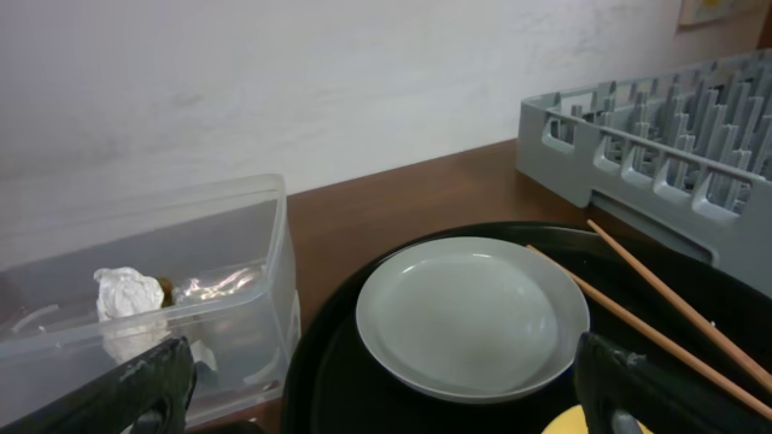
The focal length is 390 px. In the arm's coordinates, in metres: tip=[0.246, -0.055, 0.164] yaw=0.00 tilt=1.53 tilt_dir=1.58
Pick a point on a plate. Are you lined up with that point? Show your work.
Plate: at (463, 316)
Going straight down, the gripper lands: below the picture
Gap right in the picture ~ 0.046 m
Gap up in the picture ~ 0.194 m
Picture right, in the arm's axes = (cos(yaw), sin(yaw)) = (cos(0.00), sin(0.00)) = (1.000, 0.000)
Picture up, in the arm's axes = (-sin(yaw), cos(yaw)) = (0.000, 1.000)
Move = gap right * picture right + gap up * picture up = 0.046 * (1.000, 0.000) + 0.194 * (0.000, 1.000) = (0.046, 0.194) m
Goal = tip + move = (0.246, -0.055) + (0.046, 0.194) = (0.292, 0.139) m
Distance to move = sqrt(0.046**2 + 0.194**2) = 0.199 m
Lined up (within 0.02 m)? 0.199 >= 0.02, so no
